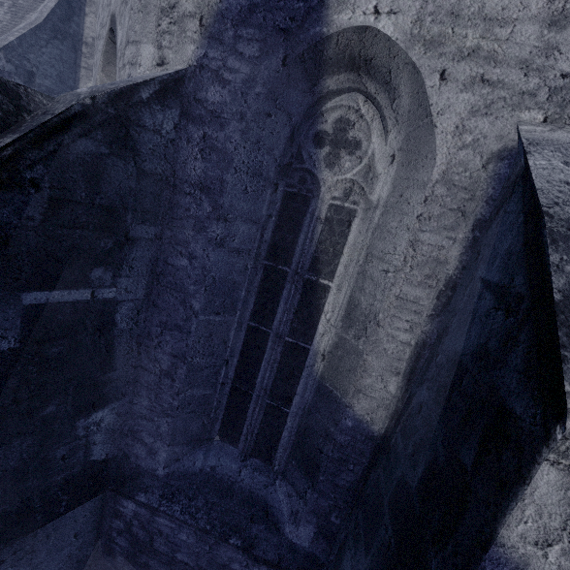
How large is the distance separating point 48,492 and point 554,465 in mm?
3428

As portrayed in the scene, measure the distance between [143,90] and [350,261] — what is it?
1.84m

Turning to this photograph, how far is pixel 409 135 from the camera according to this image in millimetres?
2132

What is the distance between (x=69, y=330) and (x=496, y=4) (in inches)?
132

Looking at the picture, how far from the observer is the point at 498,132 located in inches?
75.5

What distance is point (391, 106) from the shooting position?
2187mm

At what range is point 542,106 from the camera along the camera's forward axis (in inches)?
73.0

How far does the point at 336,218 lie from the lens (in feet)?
8.07

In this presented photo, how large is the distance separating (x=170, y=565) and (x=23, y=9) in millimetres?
16350

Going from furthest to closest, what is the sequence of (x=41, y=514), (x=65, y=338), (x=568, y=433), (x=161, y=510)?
(x=161, y=510) > (x=41, y=514) > (x=65, y=338) > (x=568, y=433)

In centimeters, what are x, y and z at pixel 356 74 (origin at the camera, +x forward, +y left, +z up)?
(220, -49, 146)

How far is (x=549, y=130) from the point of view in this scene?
71.6 inches

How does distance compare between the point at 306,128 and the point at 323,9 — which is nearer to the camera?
the point at 323,9

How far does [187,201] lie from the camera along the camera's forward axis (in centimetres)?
241

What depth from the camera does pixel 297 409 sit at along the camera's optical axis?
9.13ft

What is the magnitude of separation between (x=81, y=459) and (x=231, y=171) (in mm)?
2793

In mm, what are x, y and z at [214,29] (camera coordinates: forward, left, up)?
(2156, 480, 1734)

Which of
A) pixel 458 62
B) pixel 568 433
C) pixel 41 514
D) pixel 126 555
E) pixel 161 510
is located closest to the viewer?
pixel 568 433

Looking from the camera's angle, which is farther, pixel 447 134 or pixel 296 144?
pixel 296 144

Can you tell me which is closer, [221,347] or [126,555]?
[221,347]

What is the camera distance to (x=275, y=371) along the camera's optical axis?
9.16 feet

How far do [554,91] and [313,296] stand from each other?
1923 mm

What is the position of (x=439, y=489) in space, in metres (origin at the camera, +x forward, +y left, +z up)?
(1.54, -0.77, -1.03)
